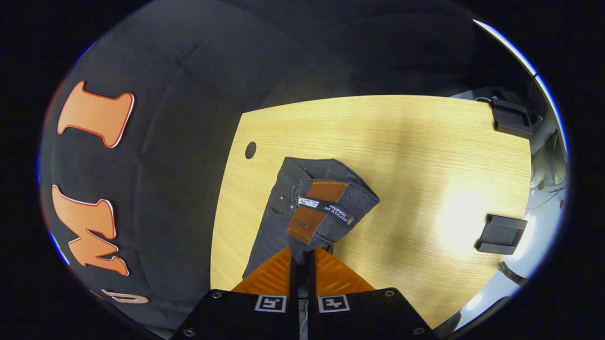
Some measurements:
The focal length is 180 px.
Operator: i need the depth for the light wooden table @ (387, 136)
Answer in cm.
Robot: 26.6 cm
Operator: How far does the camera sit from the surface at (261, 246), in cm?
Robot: 37.6 cm
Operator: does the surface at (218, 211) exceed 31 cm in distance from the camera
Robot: Yes
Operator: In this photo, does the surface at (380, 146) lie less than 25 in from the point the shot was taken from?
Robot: Yes
